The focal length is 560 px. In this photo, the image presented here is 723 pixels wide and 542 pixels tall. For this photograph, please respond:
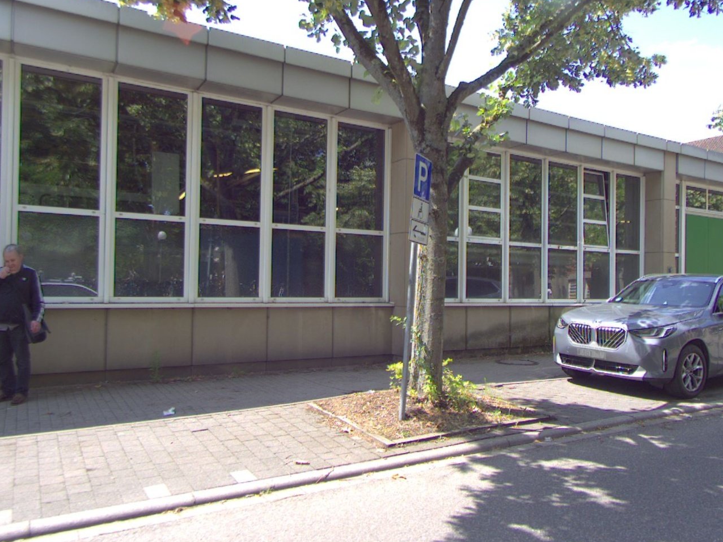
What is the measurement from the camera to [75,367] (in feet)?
24.0

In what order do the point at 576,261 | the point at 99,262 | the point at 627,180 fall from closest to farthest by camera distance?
1. the point at 99,262
2. the point at 576,261
3. the point at 627,180

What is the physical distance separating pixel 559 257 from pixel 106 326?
10150 mm

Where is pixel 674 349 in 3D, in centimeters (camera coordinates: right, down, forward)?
(424, 102, 768)

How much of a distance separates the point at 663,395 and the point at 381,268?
4.74 m

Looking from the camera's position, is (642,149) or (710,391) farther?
(642,149)

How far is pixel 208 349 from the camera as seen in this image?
27.1ft

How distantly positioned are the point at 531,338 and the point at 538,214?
2.59 meters

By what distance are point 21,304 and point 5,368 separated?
2.44 ft

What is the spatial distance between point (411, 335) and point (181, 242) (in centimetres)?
392

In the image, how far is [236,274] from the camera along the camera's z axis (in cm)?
967

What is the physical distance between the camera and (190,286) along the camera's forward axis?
8273 millimetres

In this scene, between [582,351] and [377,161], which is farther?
[377,161]

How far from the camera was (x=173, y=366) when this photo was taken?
26.5 ft

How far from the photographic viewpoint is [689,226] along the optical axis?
50.6 ft

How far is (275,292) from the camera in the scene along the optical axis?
9.89 metres

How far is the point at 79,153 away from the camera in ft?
69.5

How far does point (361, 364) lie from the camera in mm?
9479

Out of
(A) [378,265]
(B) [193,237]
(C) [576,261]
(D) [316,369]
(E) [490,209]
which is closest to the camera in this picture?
(B) [193,237]

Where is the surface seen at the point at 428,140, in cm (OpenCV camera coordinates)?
(71, -134, 600)

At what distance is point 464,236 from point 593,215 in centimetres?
435

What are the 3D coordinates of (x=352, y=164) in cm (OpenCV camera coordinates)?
(-18, -202, 1108)

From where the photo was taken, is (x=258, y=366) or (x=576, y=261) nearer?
(x=258, y=366)
